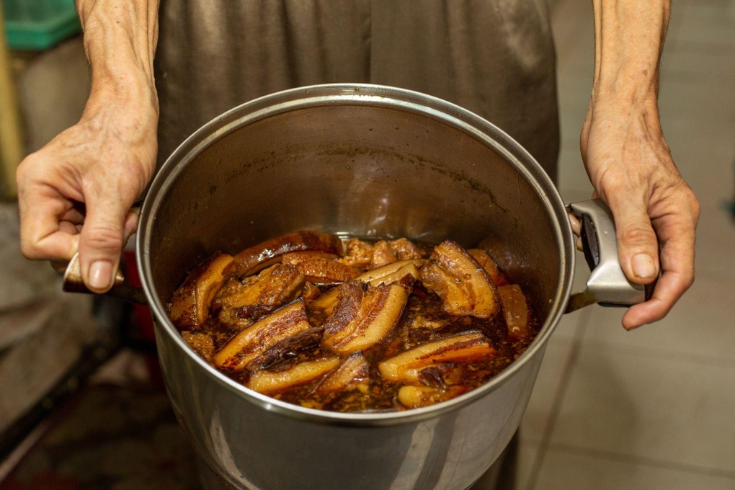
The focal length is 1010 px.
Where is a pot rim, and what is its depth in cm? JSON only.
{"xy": [359, 99], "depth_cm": 62.1}
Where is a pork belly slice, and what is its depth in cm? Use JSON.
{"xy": [282, 248], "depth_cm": 65.0}
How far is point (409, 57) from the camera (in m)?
0.768
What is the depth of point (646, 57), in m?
0.656
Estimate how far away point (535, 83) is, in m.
0.782
